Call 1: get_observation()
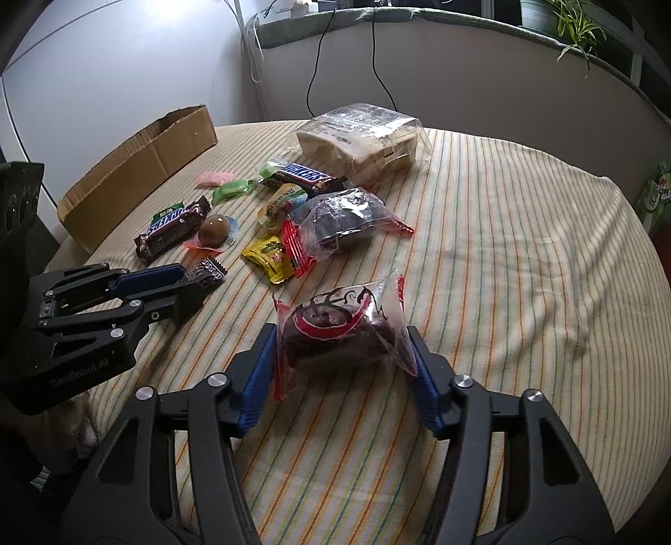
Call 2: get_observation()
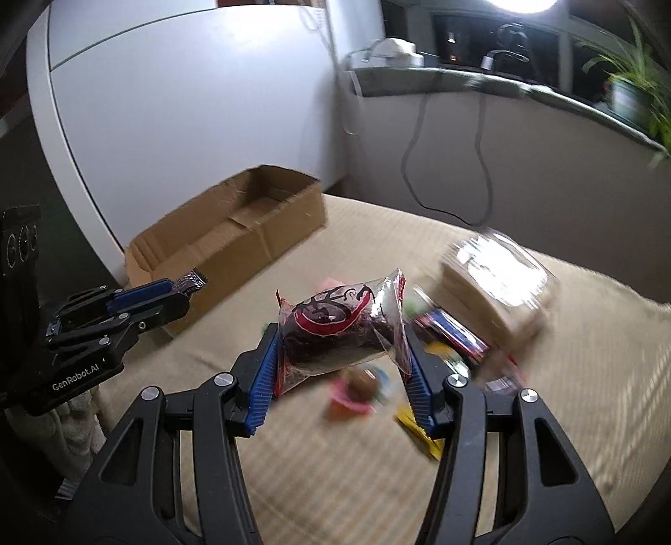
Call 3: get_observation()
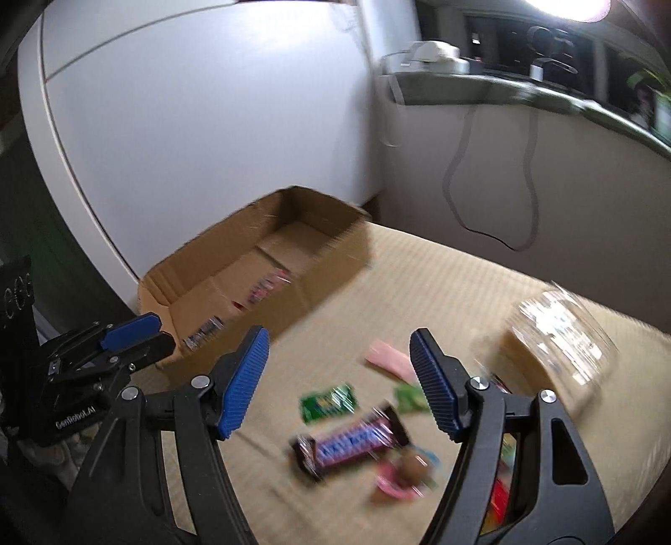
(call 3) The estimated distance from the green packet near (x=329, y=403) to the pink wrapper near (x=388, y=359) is 0.062 m.
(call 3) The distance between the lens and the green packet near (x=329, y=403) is 0.184 m.
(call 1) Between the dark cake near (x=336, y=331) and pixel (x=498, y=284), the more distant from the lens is pixel (x=498, y=284).
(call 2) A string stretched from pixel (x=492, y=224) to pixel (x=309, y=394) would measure 0.595 m.
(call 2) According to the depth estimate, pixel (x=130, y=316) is 0.116 m from the camera.
